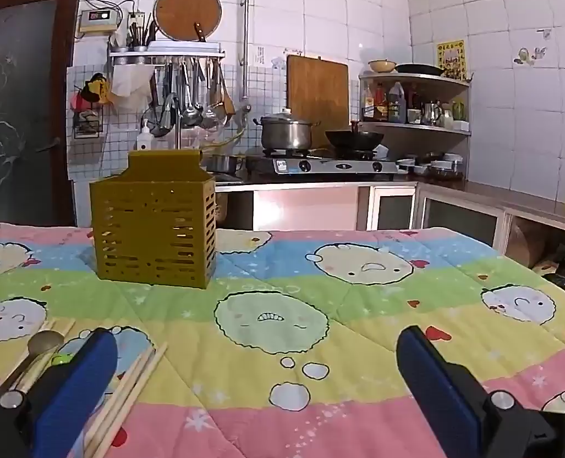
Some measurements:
**Determine whether the surface at <37, 34> is positioned farther from the camera than the chopsticks seen at <125, 396>. Write 1 for yes and 0 for no.**
1

**What distance separates the surface at <346, 452> from the camera? (in metres)**
The distance from the camera to the surface at <346, 452> is 0.172 meters.

**Estimate depth: the surface at <2, 214>. (in metres)**
The surface at <2, 214> appears at a camera distance of 1.350 meters.

**From where this photo was taken, how far away is the surface at <253, 152>? (in metres)**
The z-distance from the camera to the surface at <253, 152> is 1.690 meters.

**What is the distance between the camera and the surface at <39, 15>? (in metres)**
The surface at <39, 15> is at a depth of 1.162 meters.

**Out of the surface at <303, 311> and the surface at <491, 110>, which one is the farther away?**
Of the pair the surface at <303, 311> and the surface at <491, 110>, the one farther out is the surface at <491, 110>.

